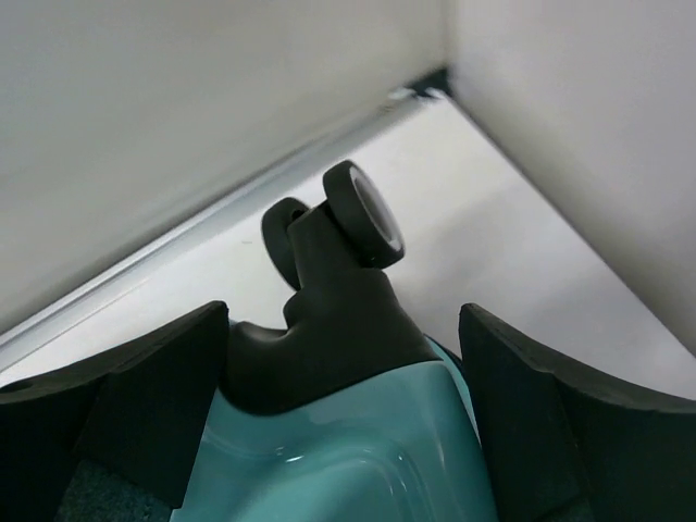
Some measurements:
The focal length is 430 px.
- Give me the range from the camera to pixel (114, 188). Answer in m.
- The depth of pixel (114, 188) is 0.394 m.
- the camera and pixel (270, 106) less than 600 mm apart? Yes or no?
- Yes.
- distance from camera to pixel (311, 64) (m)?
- The distance between the lens and pixel (311, 64) is 0.392 m.
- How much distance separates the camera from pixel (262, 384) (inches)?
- Pixel (262, 384) has a depth from the camera of 5.0 in.
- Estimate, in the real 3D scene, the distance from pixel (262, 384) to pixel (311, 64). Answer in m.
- The straight-line distance between pixel (262, 384) and pixel (311, 64) is 0.348 m.
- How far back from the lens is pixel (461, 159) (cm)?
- The estimated depth of pixel (461, 159) from the camera is 43.3 cm.
